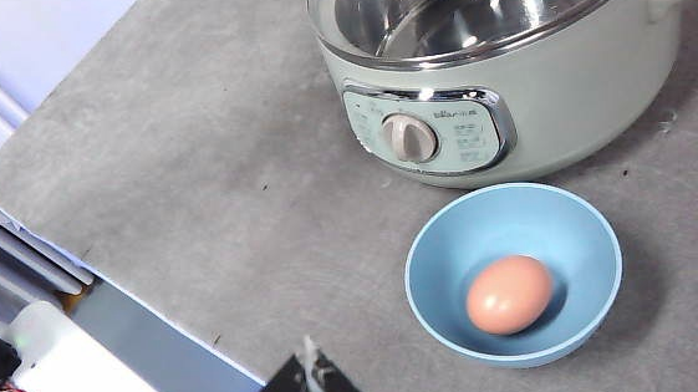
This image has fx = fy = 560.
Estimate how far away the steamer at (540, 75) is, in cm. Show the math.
Physical size ≈ 22.4 cm
Opposite edges: (330, 75), (667, 75)
Apparent size = 667 − 330 = 337 px
Depth = focal length × physical size ÷ apparent size = 560 × 22.4 ÷ 337 = 37.2 cm
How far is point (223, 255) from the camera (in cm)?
51.3
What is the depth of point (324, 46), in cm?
39.6
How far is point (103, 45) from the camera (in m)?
0.851
